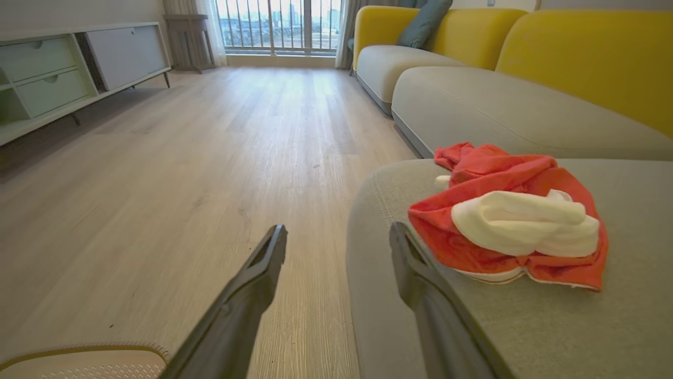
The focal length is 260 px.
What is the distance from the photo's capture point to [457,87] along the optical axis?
3.423 feet

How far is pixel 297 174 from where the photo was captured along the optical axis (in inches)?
44.95

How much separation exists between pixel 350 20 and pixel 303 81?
4.228 ft

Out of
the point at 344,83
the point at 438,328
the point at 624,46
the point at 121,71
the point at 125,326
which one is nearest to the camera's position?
the point at 438,328

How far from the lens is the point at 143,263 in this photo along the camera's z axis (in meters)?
0.716

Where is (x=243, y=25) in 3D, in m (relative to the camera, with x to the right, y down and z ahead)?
(-1.228, -2.189, 3.413)

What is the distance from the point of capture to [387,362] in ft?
0.899

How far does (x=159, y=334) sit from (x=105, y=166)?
38.73 inches

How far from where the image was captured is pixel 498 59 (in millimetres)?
1575

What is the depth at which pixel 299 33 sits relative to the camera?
3.609 m

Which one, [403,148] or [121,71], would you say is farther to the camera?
[121,71]

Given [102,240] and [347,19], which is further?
[347,19]

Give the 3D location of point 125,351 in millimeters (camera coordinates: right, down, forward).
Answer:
(-319, 246, 383)

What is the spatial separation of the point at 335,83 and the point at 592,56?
2031mm

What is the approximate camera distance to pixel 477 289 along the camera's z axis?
241mm

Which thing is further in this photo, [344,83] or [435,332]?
[344,83]

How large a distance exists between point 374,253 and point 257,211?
2.130ft

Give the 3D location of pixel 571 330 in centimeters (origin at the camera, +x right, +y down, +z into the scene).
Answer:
(19.5, 11.6, 20.7)

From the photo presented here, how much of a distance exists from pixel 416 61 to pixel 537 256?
5.665ft

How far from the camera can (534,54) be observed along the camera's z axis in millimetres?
1298

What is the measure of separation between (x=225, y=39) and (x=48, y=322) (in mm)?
3787

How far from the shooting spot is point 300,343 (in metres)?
0.552

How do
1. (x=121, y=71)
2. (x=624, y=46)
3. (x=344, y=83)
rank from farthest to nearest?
(x=344, y=83)
(x=121, y=71)
(x=624, y=46)
